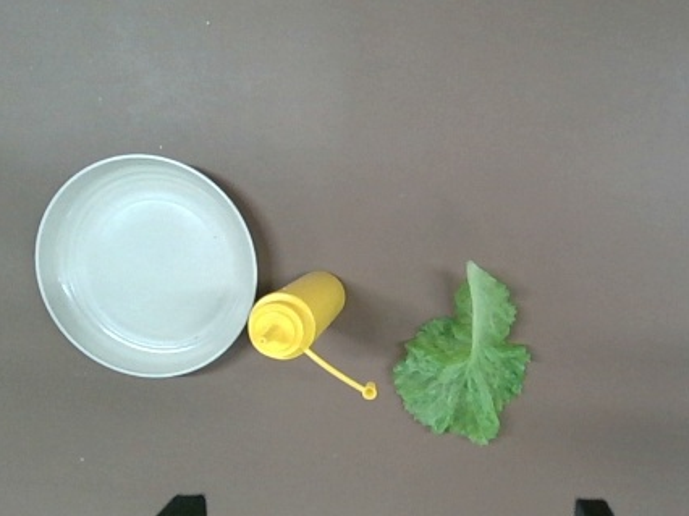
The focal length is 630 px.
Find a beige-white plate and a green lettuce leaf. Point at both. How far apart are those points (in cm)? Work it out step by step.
Beige-white plate: at (146, 264), depth ≈ 56.9 cm
Green lettuce leaf: at (466, 364), depth ≈ 55.8 cm
Difference across the image ≈ 30.5 cm
Depth difference = 56.9 − 55.8 = 1.1 cm
Total distance = √(difference across the image² + depth difference²) = √(30.5² + 1.1²) = 30.5 cm
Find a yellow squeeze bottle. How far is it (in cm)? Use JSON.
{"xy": [296, 316], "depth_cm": 42.6}
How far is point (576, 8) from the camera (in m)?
0.529
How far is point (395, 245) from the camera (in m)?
0.566
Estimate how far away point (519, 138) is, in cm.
54.8
